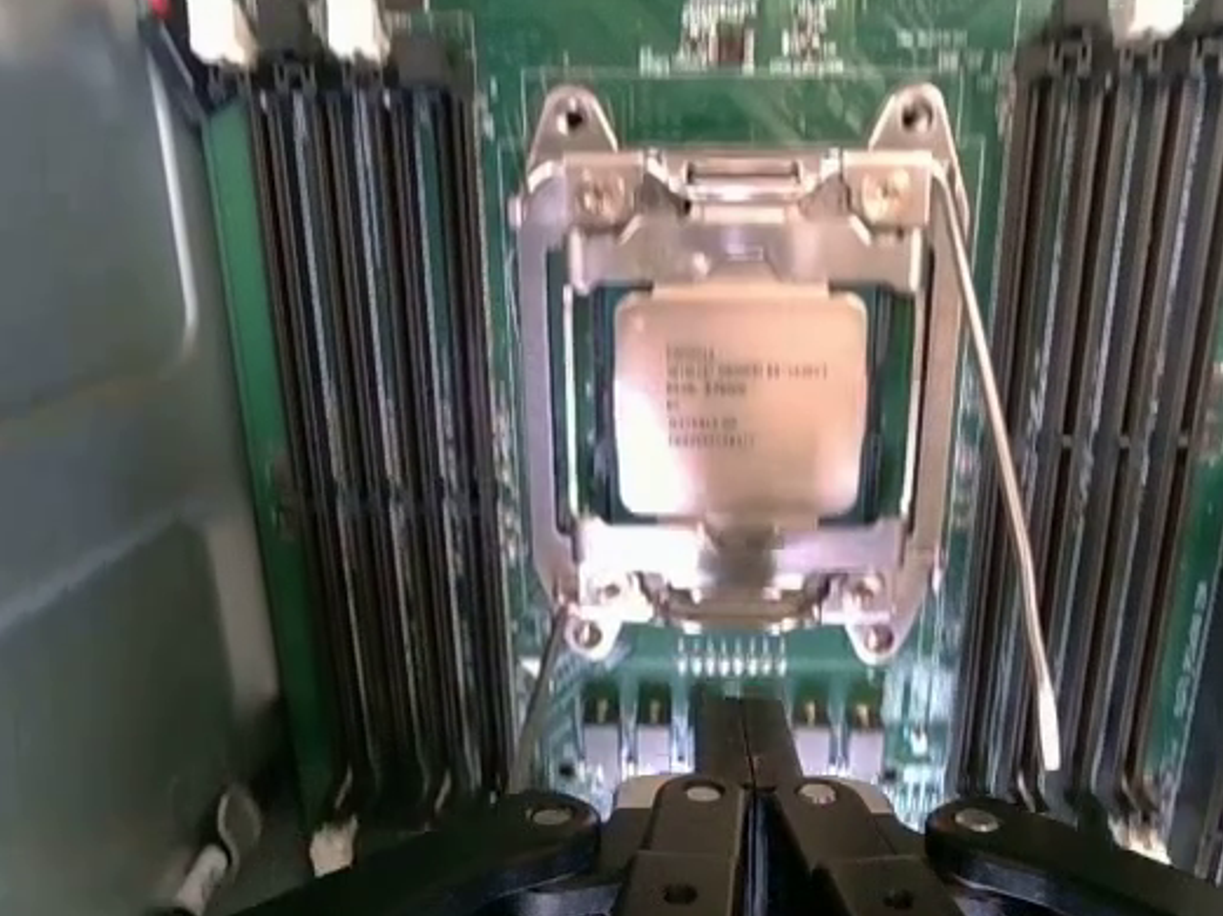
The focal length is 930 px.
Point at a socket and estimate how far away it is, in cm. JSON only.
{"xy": [552, 456], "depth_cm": 16.8}
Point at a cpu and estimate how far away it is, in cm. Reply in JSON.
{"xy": [728, 400], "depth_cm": 15.6}
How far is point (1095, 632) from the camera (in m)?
0.174
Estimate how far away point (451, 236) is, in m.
0.156
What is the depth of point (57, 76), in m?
0.124
